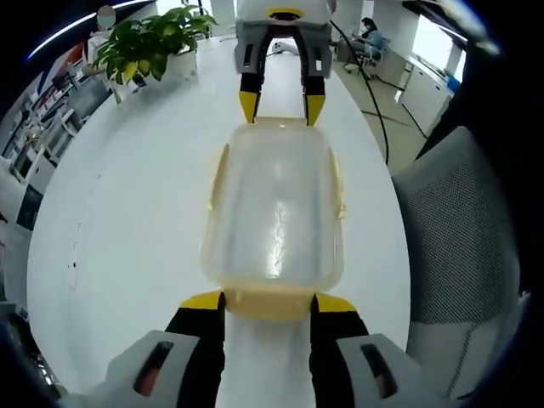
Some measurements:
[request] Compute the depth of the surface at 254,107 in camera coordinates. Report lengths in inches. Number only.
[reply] 7.0
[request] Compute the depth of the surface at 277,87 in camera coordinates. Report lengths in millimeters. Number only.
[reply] 376
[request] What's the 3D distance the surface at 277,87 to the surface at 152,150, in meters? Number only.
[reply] 0.327
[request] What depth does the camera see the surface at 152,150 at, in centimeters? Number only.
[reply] 29.0
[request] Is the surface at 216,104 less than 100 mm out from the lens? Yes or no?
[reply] No
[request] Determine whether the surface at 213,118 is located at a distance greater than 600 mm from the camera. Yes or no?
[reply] No
